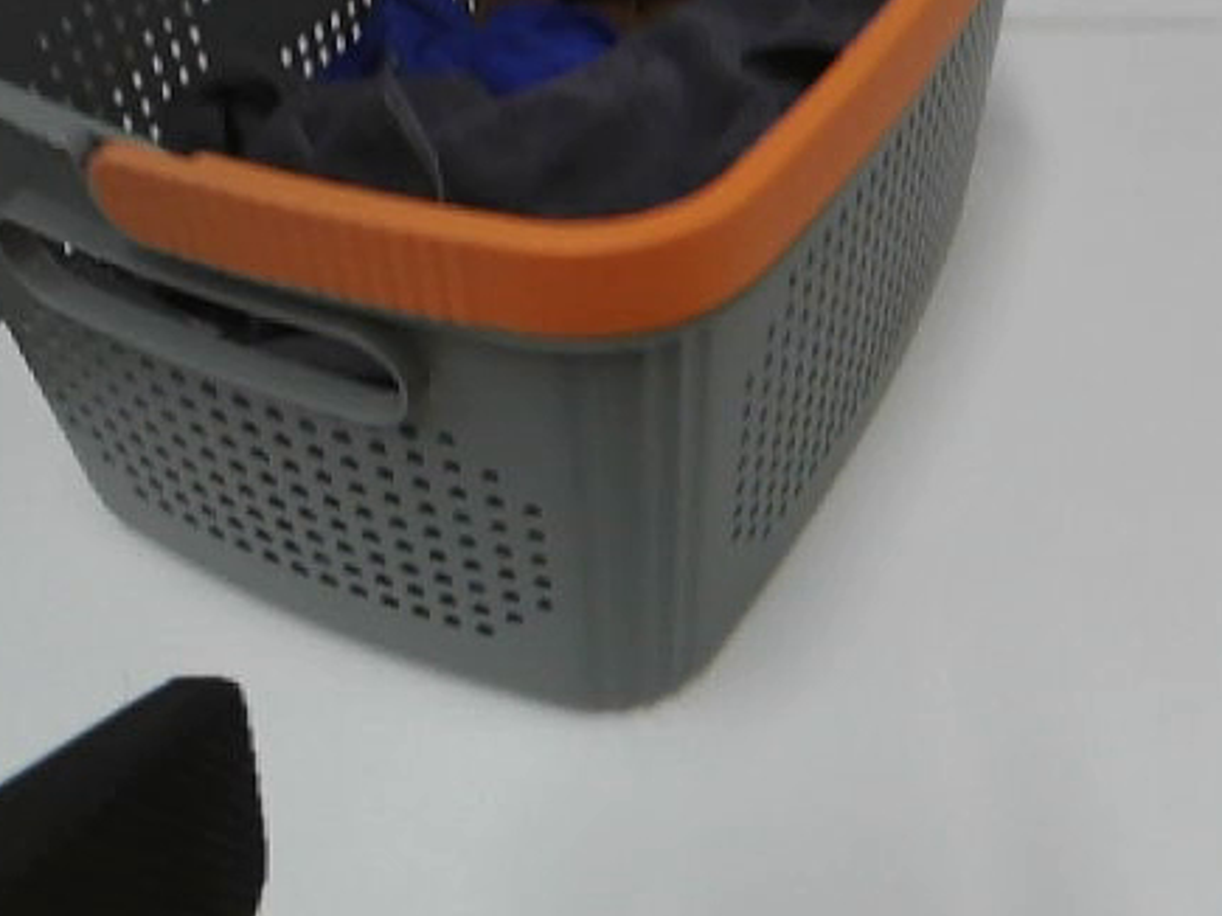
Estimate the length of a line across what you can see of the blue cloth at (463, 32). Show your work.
Real size ≈ 9.7 cm
Edge pixels: (367, 25), (611, 45)
Size in pixels = √((611 − 367)² + (45 − 25)²) = 245 px
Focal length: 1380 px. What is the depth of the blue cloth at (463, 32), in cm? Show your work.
Depth = focal length × real size / size in pixels = 1380 × 9.7 / 245 = 54.6 cm
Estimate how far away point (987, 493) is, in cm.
50.8
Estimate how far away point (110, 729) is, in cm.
10.4
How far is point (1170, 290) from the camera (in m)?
0.595
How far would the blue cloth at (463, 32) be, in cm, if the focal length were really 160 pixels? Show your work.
Depth = focal length × real size / size in pixels = 160 × 9.7 / 245 = 6.3 cm
